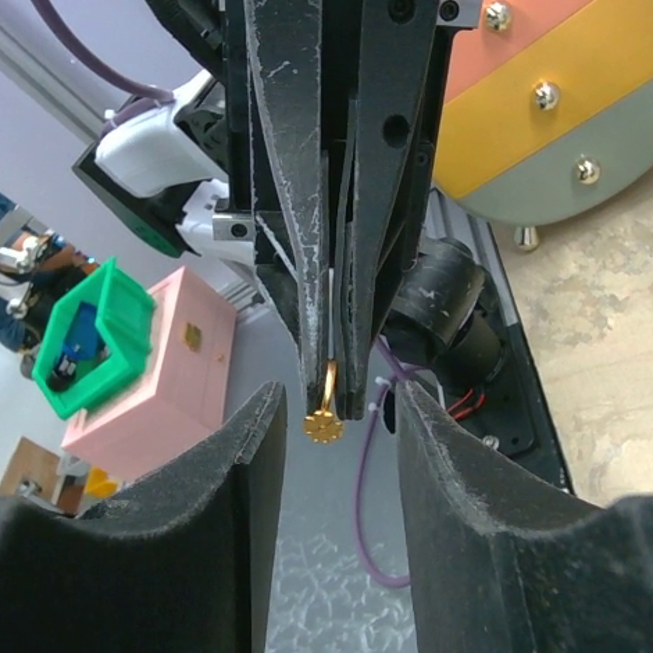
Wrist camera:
Operator: Suppose the image were accidentally flipped top-to-bottom. On which side of centre would the separate green tray at 107,291 then be, left or right?
Robot: left
Operator: If you cut the photo in half but wanted to keep the separate green tray at 107,291, which half would you throw away, left or right?
Robot: right
